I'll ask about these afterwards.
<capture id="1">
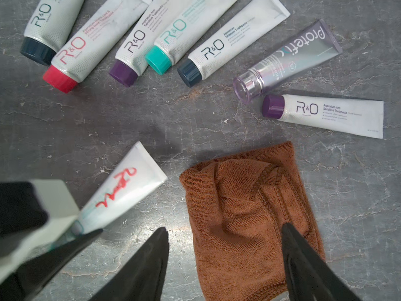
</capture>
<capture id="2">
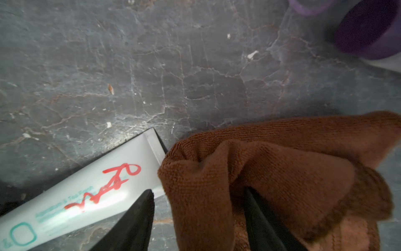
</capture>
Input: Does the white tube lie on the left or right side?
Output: Left.
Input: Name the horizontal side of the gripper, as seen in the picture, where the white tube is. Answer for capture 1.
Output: Right.
